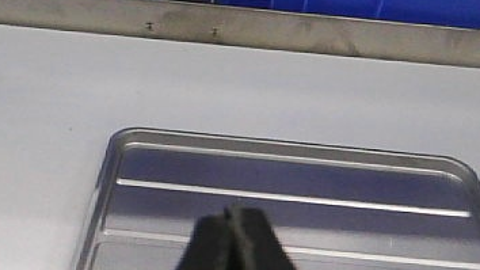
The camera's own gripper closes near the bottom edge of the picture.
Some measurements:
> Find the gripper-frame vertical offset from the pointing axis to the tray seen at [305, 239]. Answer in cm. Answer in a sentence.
For the arm to point straight at the tray seen at [305, 239], its up/down shift in the tool frame is 14.5cm down.
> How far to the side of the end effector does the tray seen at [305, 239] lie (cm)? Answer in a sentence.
Taken left-right from the claw, the tray seen at [305, 239] is located 4.4cm right.
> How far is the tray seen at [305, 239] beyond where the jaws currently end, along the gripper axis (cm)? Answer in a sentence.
The remaining forward travel before the fingers are even with the tray seen at [305, 239] is 22.4cm.
